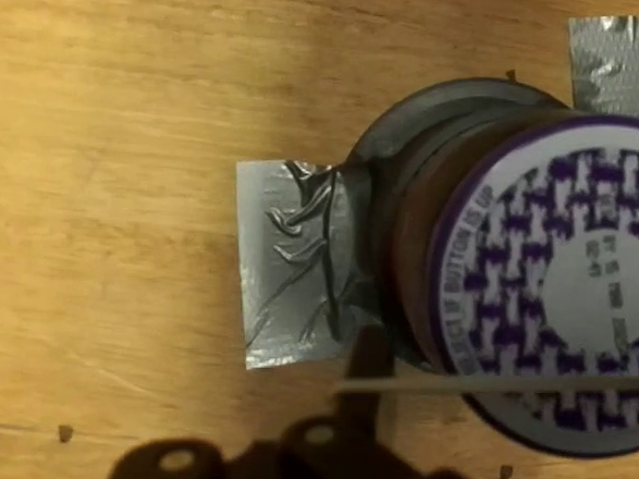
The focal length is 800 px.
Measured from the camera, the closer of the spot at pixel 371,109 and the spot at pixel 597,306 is the spot at pixel 597,306.
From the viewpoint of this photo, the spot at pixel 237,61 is 27.0 cm away.
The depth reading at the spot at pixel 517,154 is 13.7 cm.
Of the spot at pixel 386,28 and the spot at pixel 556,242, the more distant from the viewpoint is the spot at pixel 386,28.
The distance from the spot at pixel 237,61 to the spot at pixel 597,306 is 16.7 cm.
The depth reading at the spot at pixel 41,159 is 27.5 cm.
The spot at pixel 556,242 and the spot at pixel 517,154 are 1.7 cm apart.
